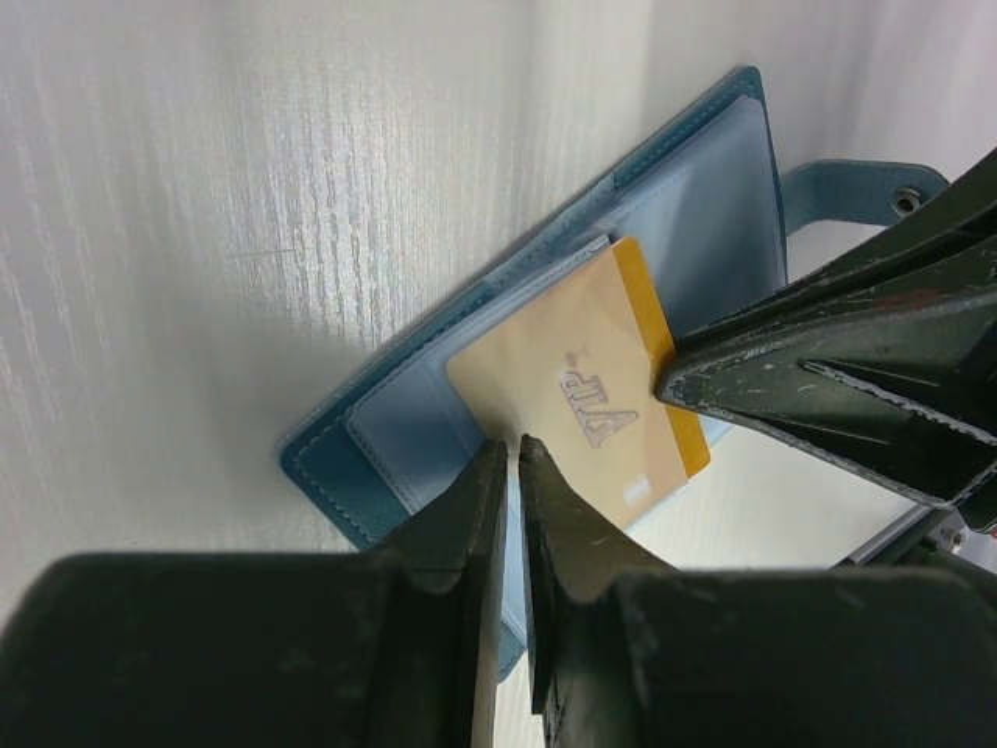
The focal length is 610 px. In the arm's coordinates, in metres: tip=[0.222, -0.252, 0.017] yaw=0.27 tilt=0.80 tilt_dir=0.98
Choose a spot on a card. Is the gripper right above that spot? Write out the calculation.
Card: at (577, 398)
Spot straight below the gripper: (492, 441)
Gap right in the picture ≈ 0.019 m
Gap up in the picture ≈ 0.011 m
Picture right, in the arm's axes = (cos(yaw), sin(yaw)) = (cos(0.27), sin(0.27)) = (0.964, 0.267)
Picture up, in the arm's axes = (-sin(yaw), cos(yaw)) = (-0.267, 0.964)
Move = gap right × picture right + gap up × picture up = 0.019 × (0.964, 0.267) + 0.011 × (-0.267, 0.964) = (0.015, 0.016) m
Goal = tip + move = (0.222, -0.252) + (0.015, 0.016) = (0.237, -0.236) m
Distance to move = √(0.015² + 0.016²) = 0.022 m
Lined up (within 0.02 m)? 0.022 ≥ 0.02, so no
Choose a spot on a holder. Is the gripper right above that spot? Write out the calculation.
Holder: at (335, 452)
Spot straight below the gripper: (492, 441)
Gap right in the picture ≈ -0.041 m
Gap up in the picture ≈ 0.012 m
Picture right, in the arm's axes = (cos(yaw), sin(yaw)) = (cos(0.27), sin(0.27)) = (0.964, 0.267)
Picture up, in the arm's axes = (-sin(yaw), cos(yaw)) = (-0.267, 0.964)
Move = gap right × picture right + gap up × picture up = -0.041 × (0.964, 0.267) + 0.012 × (-0.267, 0.964) = (-0.043, 0.001) m
Goal = tip + move = (0.222, -0.252) + (-0.043, 0.001) = (0.179, -0.251) m
Distance to move = √((-0.043)² + 0.001²) = 0.043 m
Lined up (within 0.02 m)? 0.043 ≥ 0.02, so no
